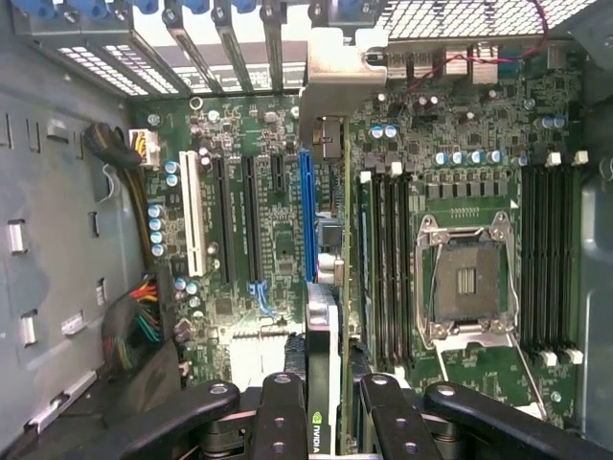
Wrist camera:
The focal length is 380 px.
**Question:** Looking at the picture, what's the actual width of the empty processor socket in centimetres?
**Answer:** Around 5.1 centimetres, I'd say.

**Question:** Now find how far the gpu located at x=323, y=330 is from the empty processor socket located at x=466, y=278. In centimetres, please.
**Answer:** About 19.2 centimetres.

